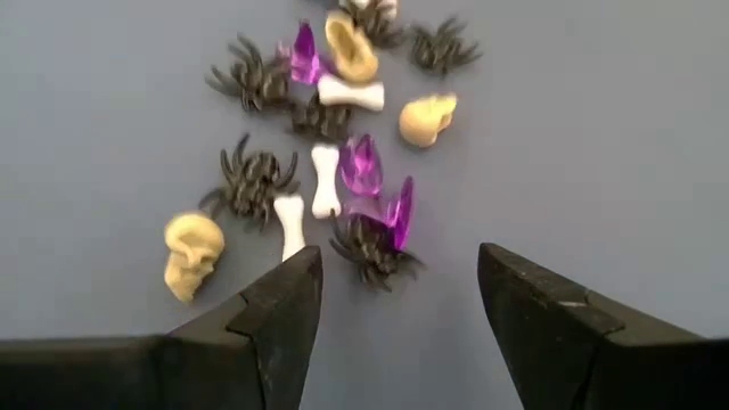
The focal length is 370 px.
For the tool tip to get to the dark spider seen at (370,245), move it 0.008 m left, 0.003 m up and 0.010 m forward.
